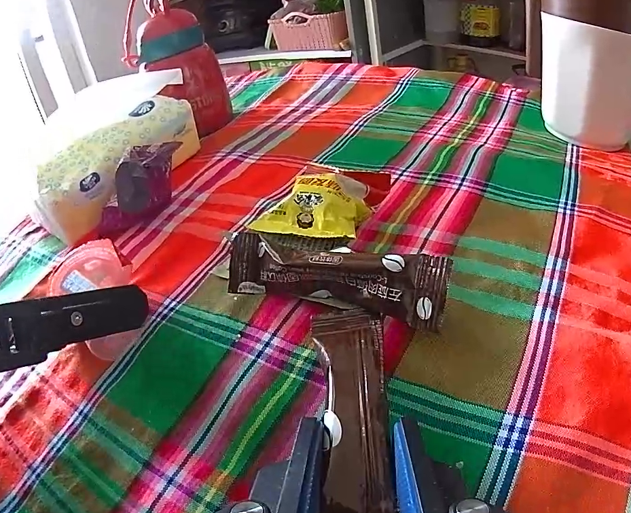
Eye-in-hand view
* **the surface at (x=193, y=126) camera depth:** 32 centimeters
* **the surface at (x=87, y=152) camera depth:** 27 centimeters
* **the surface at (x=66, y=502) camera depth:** 12 centimeters
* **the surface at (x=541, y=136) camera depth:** 27 centimeters
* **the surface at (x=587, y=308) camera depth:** 14 centimeters
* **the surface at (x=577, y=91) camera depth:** 23 centimeters
